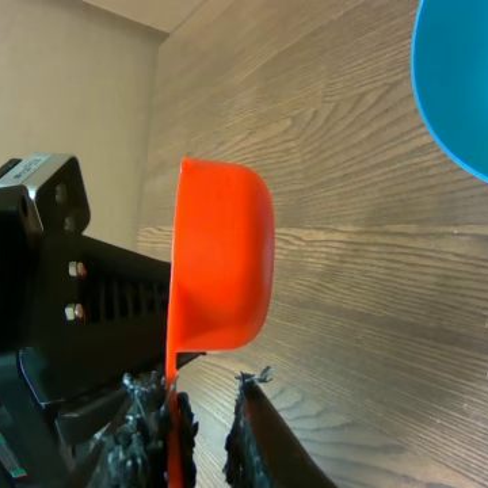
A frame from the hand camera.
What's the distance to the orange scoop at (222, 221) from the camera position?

0.123 metres

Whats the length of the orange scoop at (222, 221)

0.056 metres

